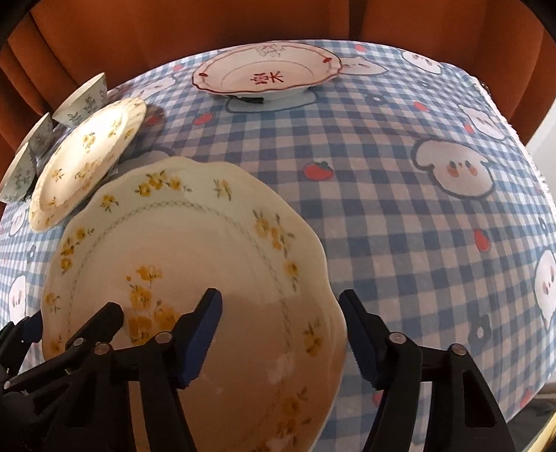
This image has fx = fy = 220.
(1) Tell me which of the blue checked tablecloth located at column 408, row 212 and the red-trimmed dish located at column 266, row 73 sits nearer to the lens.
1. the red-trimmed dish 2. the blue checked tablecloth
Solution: 2. the blue checked tablecloth
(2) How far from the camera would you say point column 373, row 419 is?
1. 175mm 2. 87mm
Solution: 2. 87mm
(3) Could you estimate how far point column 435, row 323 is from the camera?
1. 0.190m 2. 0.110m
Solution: 2. 0.110m
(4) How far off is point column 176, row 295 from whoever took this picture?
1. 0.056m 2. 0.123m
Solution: 2. 0.123m
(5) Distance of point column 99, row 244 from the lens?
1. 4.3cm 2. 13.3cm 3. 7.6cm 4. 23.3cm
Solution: 2. 13.3cm
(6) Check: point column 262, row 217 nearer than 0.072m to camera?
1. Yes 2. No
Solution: 2. No
